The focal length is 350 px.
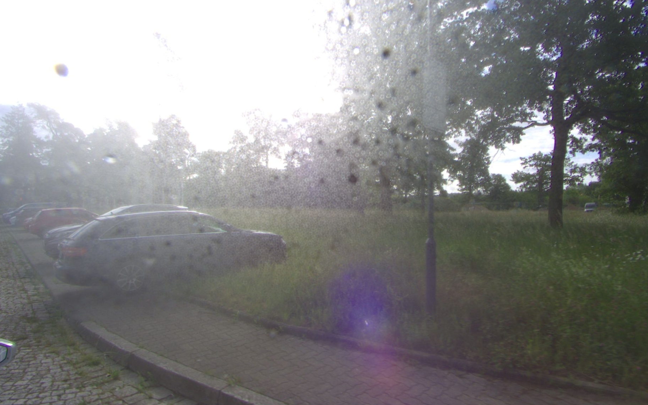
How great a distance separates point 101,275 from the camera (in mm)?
5850

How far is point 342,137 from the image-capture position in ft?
87.7

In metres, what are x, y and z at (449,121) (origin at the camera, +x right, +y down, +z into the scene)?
(1.44, -0.90, 4.01)

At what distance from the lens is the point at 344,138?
26.4 metres

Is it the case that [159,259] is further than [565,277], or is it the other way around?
[159,259]

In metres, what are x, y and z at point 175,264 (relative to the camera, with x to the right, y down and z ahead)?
(-2.83, 1.13, 6.61)

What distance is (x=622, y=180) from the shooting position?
114 ft

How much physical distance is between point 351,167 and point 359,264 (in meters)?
22.9

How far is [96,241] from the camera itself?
5.86 metres

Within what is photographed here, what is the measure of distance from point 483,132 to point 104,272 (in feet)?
53.9

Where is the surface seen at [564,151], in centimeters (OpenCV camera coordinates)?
(1154, -236, 1669)

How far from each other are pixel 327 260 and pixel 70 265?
4.36 metres

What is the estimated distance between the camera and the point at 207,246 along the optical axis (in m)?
6.99

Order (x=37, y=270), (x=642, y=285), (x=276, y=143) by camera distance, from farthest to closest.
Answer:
1. (x=276, y=143)
2. (x=37, y=270)
3. (x=642, y=285)

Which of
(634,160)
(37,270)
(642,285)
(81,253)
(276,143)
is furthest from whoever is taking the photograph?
(276,143)

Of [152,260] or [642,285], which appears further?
[152,260]

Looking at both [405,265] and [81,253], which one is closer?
[405,265]

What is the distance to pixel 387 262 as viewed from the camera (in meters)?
5.49

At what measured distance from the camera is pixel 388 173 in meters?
30.0

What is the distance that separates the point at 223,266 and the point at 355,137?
842 inches

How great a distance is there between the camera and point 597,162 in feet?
133

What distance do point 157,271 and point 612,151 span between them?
52.8 meters

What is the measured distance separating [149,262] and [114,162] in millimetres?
58622
